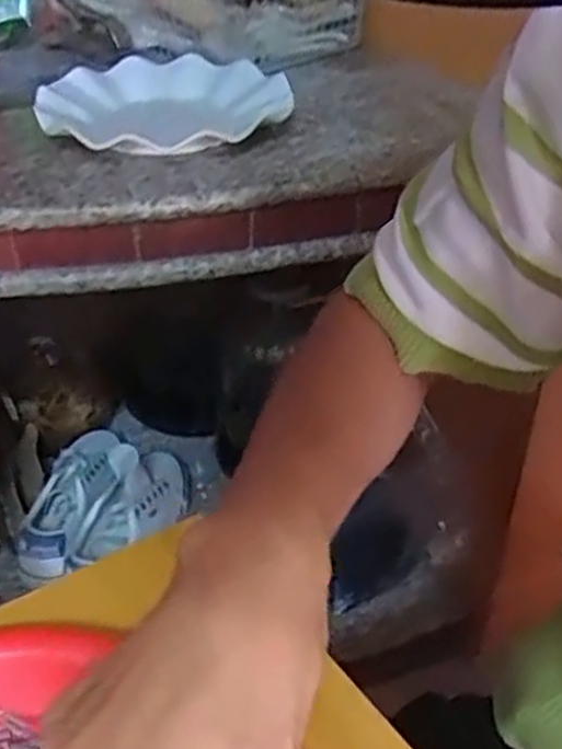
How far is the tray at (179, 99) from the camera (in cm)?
63.0
